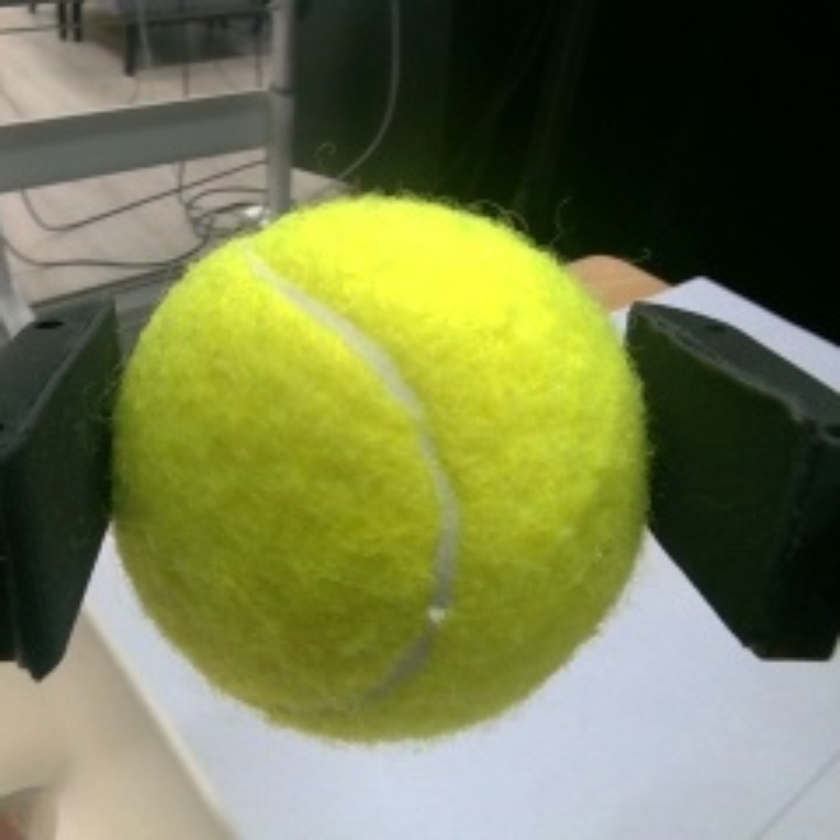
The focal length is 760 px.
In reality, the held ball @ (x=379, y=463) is 6.7 cm wide.
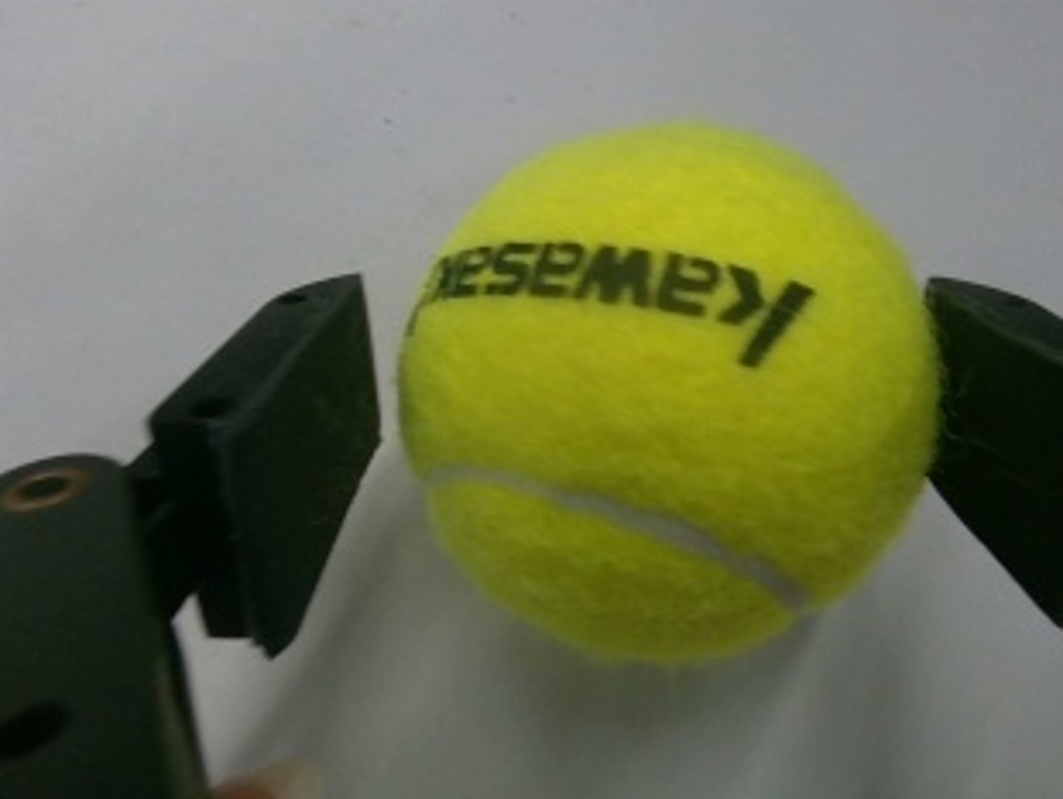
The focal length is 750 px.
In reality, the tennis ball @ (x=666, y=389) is 5.2 cm wide.
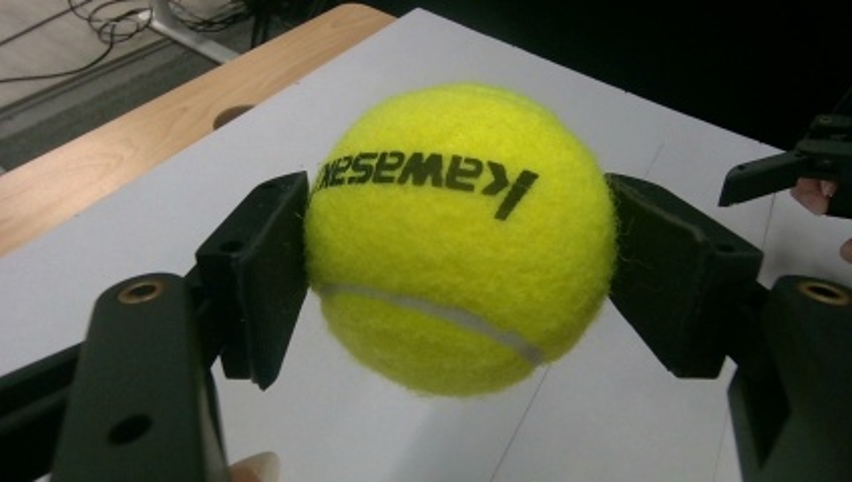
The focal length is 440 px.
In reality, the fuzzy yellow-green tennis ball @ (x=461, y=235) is 6.4 cm wide.
